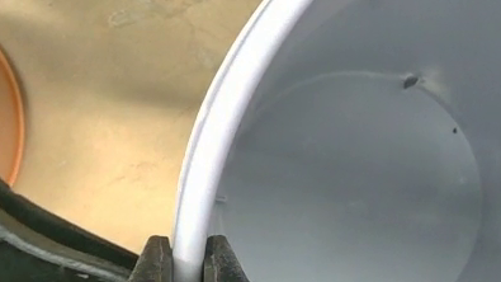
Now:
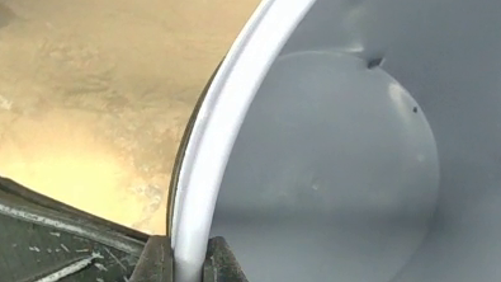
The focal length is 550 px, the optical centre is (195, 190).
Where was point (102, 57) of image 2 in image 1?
hidden
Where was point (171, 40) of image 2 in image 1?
hidden
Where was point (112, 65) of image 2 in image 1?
hidden
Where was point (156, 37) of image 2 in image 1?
hidden
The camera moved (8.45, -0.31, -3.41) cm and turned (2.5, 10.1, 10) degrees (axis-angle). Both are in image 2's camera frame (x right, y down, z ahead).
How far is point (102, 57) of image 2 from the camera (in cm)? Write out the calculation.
Same point in image 1: hidden, so can't triangulate
Estimated depth ≈ 51.4 cm
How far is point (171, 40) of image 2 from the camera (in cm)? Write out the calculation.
Same point in image 1: hidden, so can't triangulate
Estimated depth ≈ 52.4 cm
